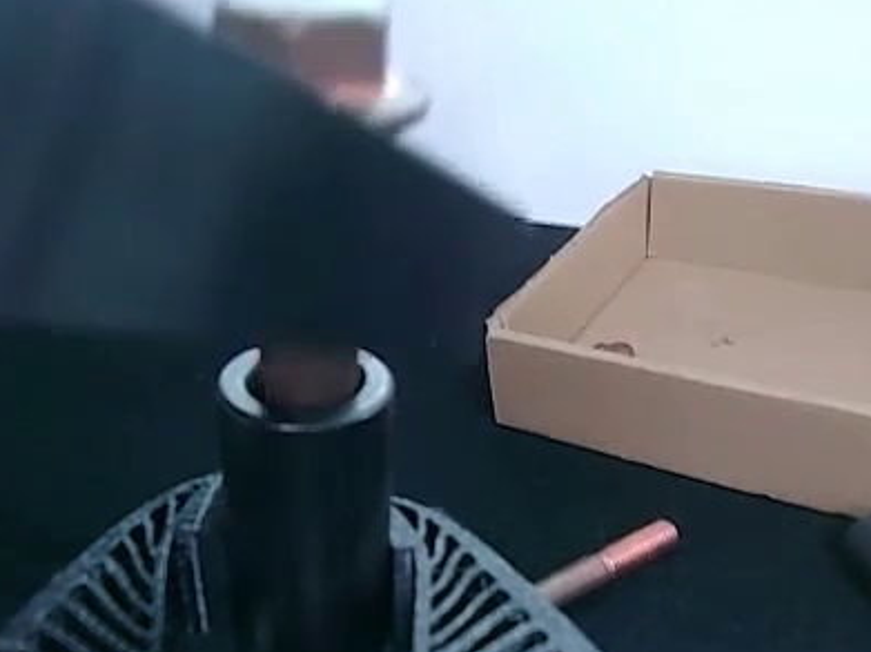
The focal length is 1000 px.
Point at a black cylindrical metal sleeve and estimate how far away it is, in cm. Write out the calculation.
Position in the image: (304, 508)
Endpoints: (219, 516), (388, 518)
Apparent size = sqrt((388 - 219)^2 + (518 - 516)^2) = 169 px
Real size ≈ 2.0 cm
Depth = focal length * real size / apparent size = 1000 * 2.0 / 169 = 11.8 cm
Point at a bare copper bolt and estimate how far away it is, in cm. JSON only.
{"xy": [582, 577], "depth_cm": 29.5}
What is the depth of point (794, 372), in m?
0.37
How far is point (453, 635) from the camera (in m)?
0.10
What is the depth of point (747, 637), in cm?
28.4
